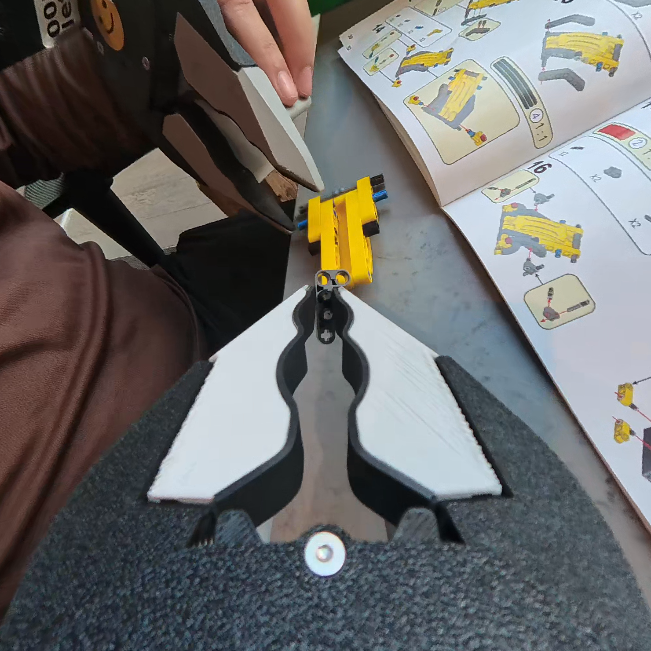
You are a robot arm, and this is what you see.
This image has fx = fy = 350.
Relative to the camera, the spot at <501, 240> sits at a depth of 16.1cm.
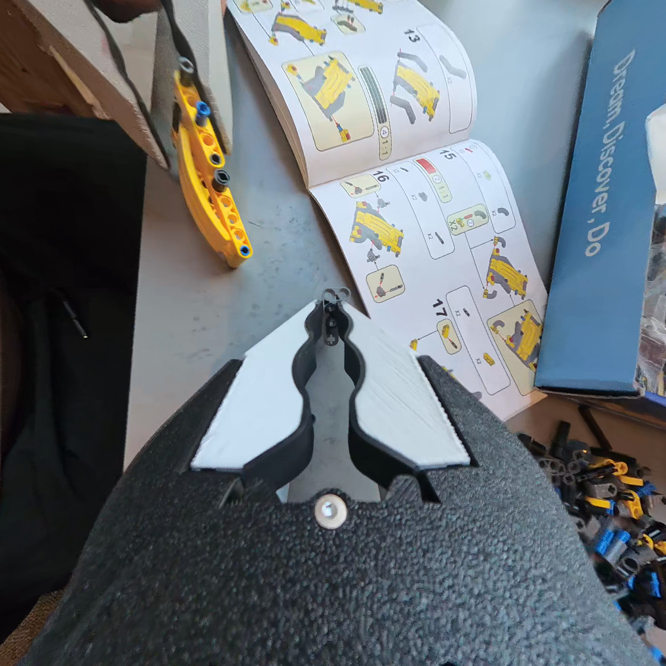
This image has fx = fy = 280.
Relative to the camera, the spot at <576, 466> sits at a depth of 17.5cm.
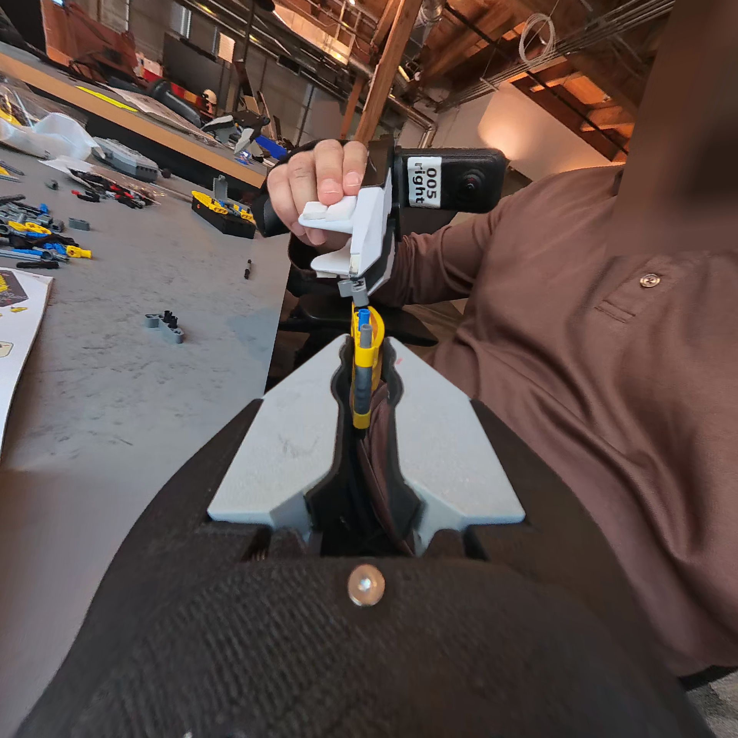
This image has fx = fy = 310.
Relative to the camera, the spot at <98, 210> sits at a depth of 37.5cm.
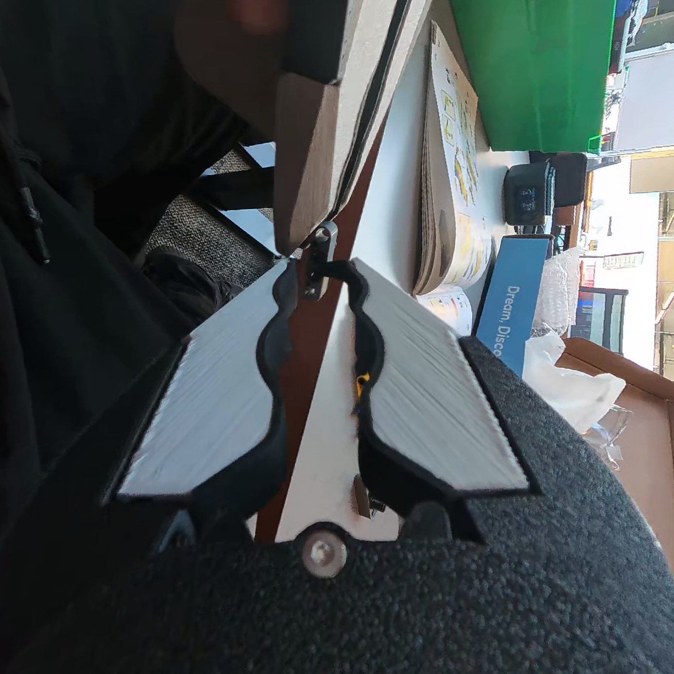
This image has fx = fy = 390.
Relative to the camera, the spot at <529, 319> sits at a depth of 42.9cm.
